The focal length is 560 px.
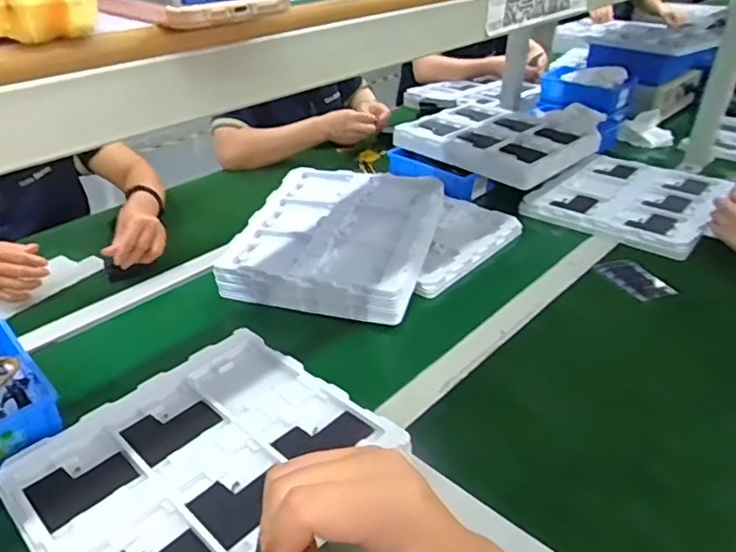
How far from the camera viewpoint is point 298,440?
1.910ft

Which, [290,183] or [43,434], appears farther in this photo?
[290,183]

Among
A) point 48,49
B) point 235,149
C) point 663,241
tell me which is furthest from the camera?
point 235,149

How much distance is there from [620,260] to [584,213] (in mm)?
129

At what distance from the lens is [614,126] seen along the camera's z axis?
1390 mm

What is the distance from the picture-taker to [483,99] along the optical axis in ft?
5.116

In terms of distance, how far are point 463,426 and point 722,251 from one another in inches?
21.30

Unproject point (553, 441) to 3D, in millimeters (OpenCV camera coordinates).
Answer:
(192, 173, 607)

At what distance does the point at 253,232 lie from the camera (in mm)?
894

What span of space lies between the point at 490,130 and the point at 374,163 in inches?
10.02

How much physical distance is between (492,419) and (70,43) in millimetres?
529

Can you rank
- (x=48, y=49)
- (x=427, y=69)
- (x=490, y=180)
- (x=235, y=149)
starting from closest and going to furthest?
(x=48, y=49) < (x=490, y=180) < (x=235, y=149) < (x=427, y=69)

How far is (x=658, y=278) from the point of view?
2.868 feet

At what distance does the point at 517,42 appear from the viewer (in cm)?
137.3

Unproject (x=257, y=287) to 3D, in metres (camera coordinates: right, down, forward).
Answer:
(-0.163, 0.016, 0.818)

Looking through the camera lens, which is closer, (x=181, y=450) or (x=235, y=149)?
(x=181, y=450)

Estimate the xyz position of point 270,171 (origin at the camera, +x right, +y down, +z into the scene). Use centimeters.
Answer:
(-22.2, -23.7, 126.1)

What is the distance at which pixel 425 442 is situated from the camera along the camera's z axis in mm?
602

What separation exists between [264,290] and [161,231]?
21.6 cm

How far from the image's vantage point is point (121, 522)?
1.621ft

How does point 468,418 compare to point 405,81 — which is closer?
point 468,418

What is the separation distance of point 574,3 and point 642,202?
0.505m

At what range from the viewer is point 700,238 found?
946 mm
